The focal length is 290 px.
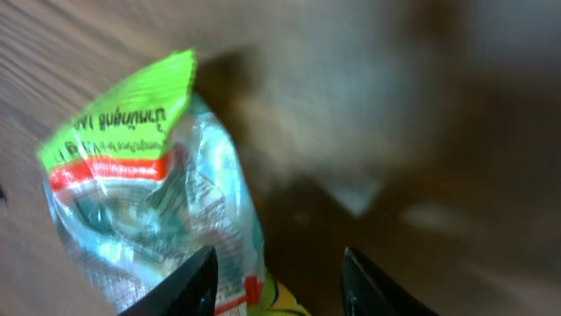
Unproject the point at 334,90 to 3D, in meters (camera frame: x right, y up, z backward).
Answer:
(0.018, 0.021, -0.089)

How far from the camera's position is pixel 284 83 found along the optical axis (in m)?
0.095

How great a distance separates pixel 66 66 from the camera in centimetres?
13.5

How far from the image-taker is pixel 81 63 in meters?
0.130

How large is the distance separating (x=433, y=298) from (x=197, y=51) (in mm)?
122

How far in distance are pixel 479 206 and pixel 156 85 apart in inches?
4.10

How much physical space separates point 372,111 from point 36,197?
0.732 feet

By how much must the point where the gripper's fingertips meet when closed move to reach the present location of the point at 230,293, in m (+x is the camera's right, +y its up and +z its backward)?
(-0.017, -0.014, -0.006)

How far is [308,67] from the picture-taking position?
0.090 m

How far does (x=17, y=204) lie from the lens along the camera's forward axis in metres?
0.206

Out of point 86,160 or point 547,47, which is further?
point 86,160

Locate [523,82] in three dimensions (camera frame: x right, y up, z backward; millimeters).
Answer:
(61, 18, -70)

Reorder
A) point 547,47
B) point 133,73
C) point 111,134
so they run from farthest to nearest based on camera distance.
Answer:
1. point 133,73
2. point 111,134
3. point 547,47

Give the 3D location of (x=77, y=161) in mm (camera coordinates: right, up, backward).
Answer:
(-70, -2, -99)

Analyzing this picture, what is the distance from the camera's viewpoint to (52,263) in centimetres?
21.8

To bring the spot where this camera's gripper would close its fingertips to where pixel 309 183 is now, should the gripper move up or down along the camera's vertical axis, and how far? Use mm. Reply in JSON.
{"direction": "up", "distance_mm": 25}

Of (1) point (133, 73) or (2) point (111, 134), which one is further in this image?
(1) point (133, 73)

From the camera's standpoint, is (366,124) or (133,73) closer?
(366,124)

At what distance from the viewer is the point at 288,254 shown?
119mm

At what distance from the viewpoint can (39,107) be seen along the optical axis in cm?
15.5

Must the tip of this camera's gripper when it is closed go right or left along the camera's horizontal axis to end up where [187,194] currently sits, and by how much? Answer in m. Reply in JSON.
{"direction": "left", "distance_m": 0.030}

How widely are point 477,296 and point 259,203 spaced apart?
81 mm

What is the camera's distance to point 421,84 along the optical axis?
0.079 meters

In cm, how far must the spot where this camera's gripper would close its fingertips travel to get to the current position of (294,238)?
2.1

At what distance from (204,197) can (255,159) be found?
2.5cm

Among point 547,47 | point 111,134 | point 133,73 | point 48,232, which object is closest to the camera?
point 547,47

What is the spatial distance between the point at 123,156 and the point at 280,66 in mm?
59
